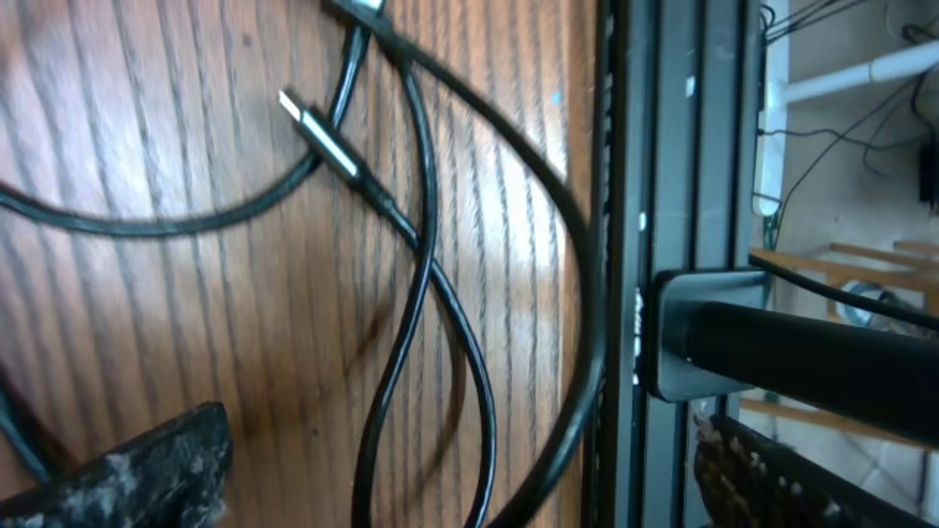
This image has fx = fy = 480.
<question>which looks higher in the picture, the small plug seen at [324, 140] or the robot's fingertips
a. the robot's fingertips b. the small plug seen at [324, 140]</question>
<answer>b. the small plug seen at [324, 140]</answer>
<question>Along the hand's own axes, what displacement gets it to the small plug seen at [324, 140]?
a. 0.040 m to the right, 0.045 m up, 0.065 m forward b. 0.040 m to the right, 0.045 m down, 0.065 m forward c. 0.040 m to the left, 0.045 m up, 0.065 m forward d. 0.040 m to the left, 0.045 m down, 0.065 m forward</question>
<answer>c. 0.040 m to the left, 0.045 m up, 0.065 m forward</answer>
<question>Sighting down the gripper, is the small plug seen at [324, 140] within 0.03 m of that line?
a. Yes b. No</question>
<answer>b. No</answer>
